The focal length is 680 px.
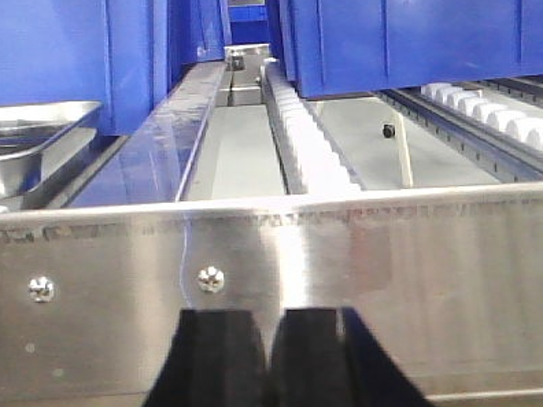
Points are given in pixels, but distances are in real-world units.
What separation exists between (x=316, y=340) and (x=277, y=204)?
0.403ft

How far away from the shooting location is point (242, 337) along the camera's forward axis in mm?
103

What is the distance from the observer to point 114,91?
19.35 inches

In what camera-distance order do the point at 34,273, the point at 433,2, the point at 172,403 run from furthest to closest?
1. the point at 433,2
2. the point at 34,273
3. the point at 172,403

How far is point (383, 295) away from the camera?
0.233m

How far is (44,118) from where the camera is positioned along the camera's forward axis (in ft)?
1.472

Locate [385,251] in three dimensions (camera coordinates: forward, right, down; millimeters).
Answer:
(231, 39, 16)

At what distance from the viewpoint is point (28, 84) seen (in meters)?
0.468

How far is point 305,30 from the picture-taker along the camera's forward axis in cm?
67.3

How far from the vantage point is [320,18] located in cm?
67.1

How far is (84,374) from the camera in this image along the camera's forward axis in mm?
235

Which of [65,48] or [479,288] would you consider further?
[65,48]

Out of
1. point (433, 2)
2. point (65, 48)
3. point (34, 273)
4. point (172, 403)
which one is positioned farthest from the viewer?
point (433, 2)

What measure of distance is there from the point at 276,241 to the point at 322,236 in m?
0.016

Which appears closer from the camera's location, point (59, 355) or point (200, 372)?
point (200, 372)

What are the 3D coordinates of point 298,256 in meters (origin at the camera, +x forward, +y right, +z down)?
(0.229, 0.009, 0.018)

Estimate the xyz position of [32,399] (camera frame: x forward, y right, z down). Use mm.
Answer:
(237, -84, 69)

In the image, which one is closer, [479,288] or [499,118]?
[479,288]

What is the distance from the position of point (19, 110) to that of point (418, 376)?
1.086 ft

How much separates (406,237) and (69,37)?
329 mm

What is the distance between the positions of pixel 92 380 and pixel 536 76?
65.2 cm

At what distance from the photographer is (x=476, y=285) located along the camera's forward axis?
0.767 feet
